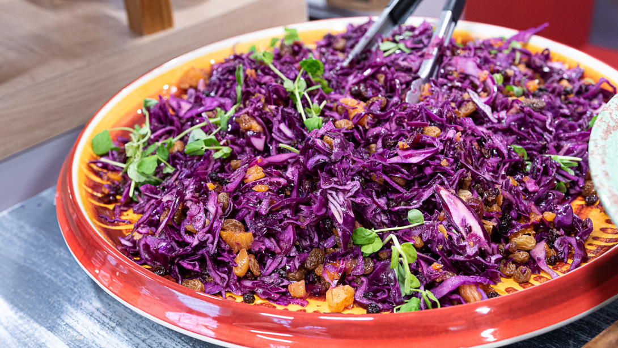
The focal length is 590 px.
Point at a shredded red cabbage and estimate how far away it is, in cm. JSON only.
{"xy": [367, 170], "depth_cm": 36.8}
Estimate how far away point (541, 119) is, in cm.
42.5
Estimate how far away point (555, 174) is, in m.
0.398
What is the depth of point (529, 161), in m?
0.410
